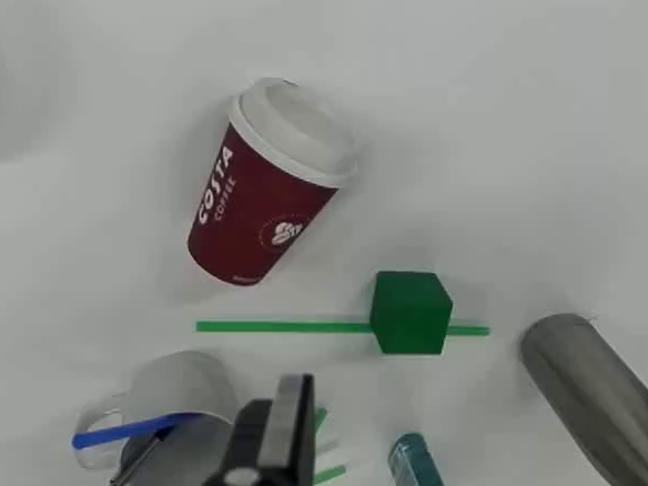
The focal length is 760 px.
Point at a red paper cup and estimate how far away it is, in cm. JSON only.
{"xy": [286, 158], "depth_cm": 44.9}
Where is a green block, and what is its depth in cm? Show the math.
Pixel: (409, 313)
Edges: (409, 353), (412, 272)
Apparent span = √((412 − 409)² + (353 − 272)²) = 81 px
Actual span ≈ 6.5 cm
Distance = focal length × actual span / apparent span = 760 × 6.5 / 81 = 61.0 cm
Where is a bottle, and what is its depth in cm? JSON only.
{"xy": [409, 461], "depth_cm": 68.8}
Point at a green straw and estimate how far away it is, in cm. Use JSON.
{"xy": [238, 327], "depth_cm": 60.8}
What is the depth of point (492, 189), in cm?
59.5
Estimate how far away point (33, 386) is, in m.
0.594
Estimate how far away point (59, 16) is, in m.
0.460
